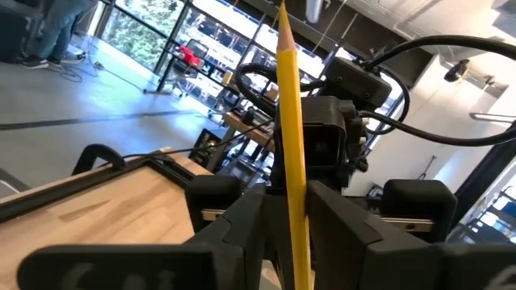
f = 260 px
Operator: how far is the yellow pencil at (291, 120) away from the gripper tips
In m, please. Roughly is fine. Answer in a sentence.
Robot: From the end effector fingertips to the yellow pencil at (291, 120) it is 0.03 m.
